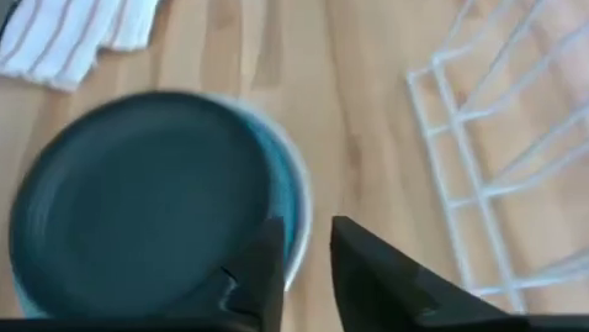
Depth of the spot at (x=184, y=138) from the viewer in mm? Tell me briefly. Maybe 340 mm.
Depth of the spot at (x=407, y=293) from the viewer in mm? Tell me briefly. Maybe 67 mm.
Depth of the spot at (x=510, y=278) from the viewer in mm? Tell me briefly. Maybe 303 mm.
Depth of the spot at (x=176, y=230) from the viewer in mm? Tell me briefly. Maybe 301 mm.
Depth of the spot at (x=541, y=298) from the viewer in mm? Tell me briefly. Maybe 296 mm.
Depth of the spot at (x=373, y=240) from the viewer in mm? Tell me briefly. Maybe 90 mm.
Find the depth of the spot at (x=323, y=322). Give it in mm. Answer in a sentence. That's 294 mm.
In the actual world, the spot at (x=373, y=240) is how far from the spot at (x=184, y=138) in mm? Tell me briefly. Straight line: 277 mm.
